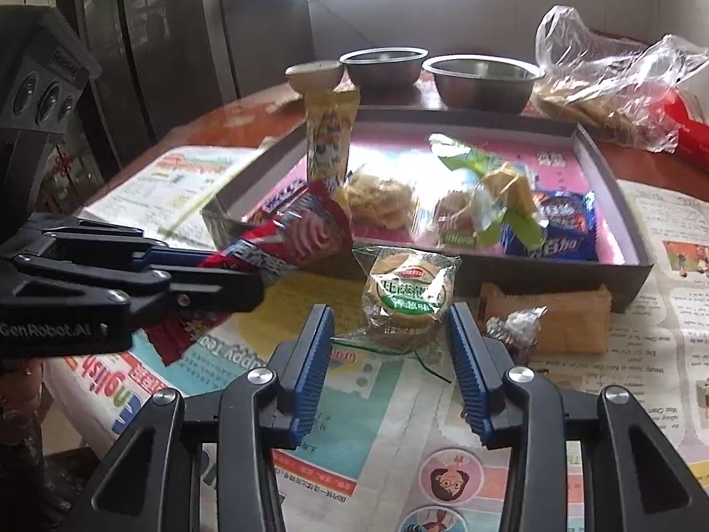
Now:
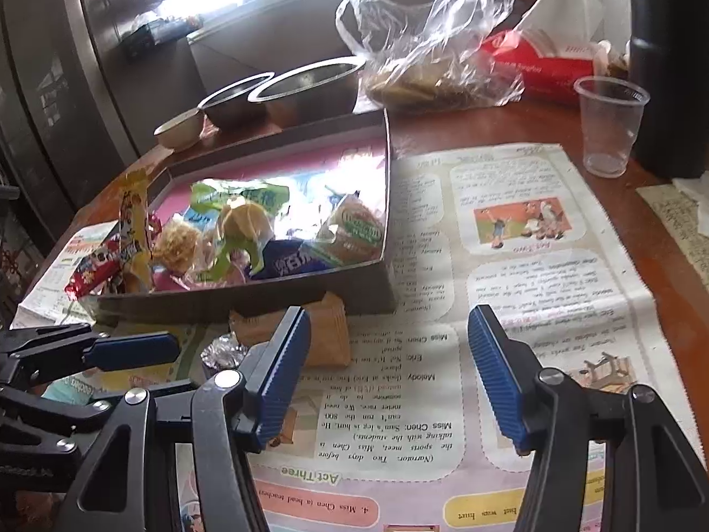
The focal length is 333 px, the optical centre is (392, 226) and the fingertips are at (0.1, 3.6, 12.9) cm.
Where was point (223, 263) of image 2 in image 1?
[495, 231]
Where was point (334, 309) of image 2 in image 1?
[605, 300]
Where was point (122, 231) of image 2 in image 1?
[324, 157]
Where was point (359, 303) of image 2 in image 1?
[619, 299]
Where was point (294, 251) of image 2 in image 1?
[561, 236]
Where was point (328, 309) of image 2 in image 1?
[603, 299]
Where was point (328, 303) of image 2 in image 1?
[604, 294]
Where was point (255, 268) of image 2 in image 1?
[534, 245]
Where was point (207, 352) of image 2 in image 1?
[495, 326]
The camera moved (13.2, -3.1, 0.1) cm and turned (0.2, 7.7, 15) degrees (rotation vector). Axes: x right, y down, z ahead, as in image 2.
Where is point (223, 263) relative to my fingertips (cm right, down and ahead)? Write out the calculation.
Match in image 1: (495, 231)
Lens distortion: too large to triangulate
Depth ≈ 17.8 cm
Right of the camera ≈ -10.0 cm
Down from the camera ≈ 2.2 cm
Offset = (right, down, depth) - fingertips = (-10.0, 2.2, 17.8) - (0.1, 3.6, 12.9) = (-10.1, -1.4, 4.9) cm
Would the fingertips close on that exact spot? no
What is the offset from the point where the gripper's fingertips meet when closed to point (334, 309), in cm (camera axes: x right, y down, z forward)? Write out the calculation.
Match in image 1: (605, 300)
Lens distortion: too large to triangulate
Depth ≈ 16.4 cm
Right of the camera = (x - centre x) * depth / focal length = (334 - 392) * 16.4 / 333 = -2.9 cm
Down from the camera = (y - centre y) * depth / focal length = (309 - 226) * 16.4 / 333 = 4.1 cm
Offset = (right, down, depth) - fingertips = (-2.9, 4.1, 16.4) - (0.1, 3.6, 12.9) = (-3.0, 0.5, 3.5) cm
Would the fingertips close on that exact spot? no
